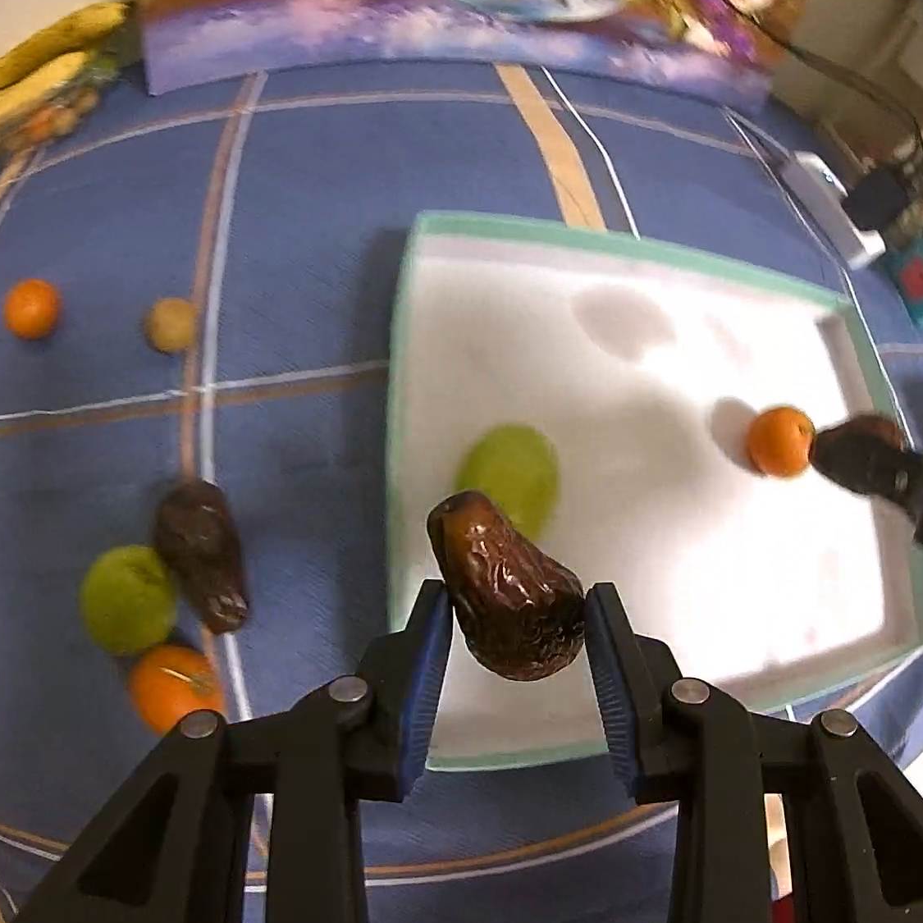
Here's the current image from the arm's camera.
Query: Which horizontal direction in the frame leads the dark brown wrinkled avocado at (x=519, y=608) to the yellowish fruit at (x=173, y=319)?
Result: left
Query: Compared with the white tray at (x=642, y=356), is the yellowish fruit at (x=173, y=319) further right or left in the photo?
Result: left
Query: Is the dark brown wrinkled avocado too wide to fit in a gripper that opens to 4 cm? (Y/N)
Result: N
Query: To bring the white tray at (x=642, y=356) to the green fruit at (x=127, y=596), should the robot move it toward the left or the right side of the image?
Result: left
